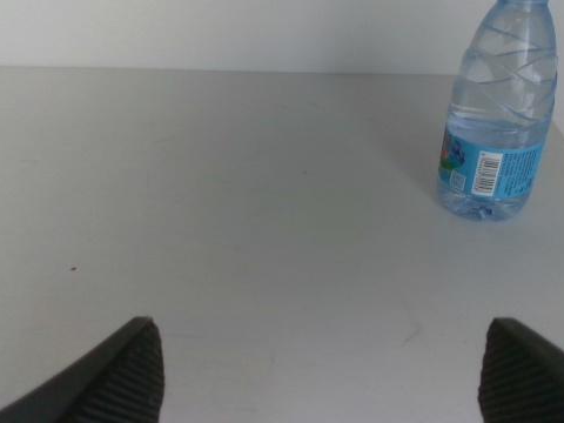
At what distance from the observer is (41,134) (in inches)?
19.94

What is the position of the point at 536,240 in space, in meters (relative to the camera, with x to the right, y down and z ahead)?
(0.182, 0.021, 0.377)

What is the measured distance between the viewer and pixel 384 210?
16.04 inches

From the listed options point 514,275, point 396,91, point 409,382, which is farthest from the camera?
point 396,91

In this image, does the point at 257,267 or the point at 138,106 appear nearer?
the point at 257,267

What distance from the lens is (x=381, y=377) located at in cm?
28.4

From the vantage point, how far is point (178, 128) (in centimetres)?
51.9

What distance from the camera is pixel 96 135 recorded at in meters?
0.505

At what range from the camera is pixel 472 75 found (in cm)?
33.3

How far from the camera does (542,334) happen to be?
30.6 centimetres

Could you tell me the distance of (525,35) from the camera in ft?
1.004

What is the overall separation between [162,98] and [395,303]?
362 mm

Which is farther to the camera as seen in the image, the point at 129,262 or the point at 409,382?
the point at 129,262

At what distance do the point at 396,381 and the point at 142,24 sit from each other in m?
0.495

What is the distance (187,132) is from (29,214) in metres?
0.165

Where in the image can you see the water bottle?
(492, 116)

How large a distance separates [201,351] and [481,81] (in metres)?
0.234

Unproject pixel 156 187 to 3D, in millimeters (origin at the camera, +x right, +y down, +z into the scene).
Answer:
(-102, -20, 435)
